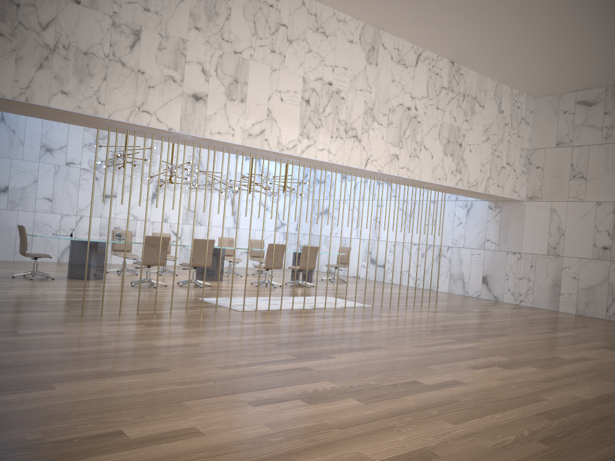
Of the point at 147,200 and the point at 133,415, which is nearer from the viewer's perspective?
the point at 133,415

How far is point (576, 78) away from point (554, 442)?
9.69m

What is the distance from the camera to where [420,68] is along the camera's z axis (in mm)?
10154

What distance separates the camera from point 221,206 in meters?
16.7

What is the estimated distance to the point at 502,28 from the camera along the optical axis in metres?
8.96

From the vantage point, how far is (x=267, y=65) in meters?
7.98

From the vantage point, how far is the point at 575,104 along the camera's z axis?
12053mm

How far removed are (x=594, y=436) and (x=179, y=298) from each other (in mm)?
6739

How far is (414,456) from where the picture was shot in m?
3.23

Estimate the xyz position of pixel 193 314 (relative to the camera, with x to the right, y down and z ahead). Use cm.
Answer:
(-164, 120, 763)

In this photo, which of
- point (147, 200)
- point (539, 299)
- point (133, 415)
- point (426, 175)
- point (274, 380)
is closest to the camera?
point (133, 415)

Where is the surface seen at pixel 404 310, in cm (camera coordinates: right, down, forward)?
(183, 150, 1006)

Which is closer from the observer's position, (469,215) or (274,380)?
(274,380)

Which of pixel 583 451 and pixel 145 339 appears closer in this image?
pixel 583 451

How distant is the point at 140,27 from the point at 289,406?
5.16 m

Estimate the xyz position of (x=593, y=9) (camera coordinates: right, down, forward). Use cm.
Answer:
(429, -332, 801)

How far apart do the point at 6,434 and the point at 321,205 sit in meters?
15.9

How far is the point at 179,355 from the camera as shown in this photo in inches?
205

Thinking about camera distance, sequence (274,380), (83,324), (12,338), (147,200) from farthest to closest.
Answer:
1. (147,200)
2. (83,324)
3. (12,338)
4. (274,380)

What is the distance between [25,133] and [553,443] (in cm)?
1340

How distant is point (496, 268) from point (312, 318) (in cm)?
694

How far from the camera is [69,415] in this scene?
3.42 metres

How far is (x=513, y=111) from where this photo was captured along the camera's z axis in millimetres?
12266
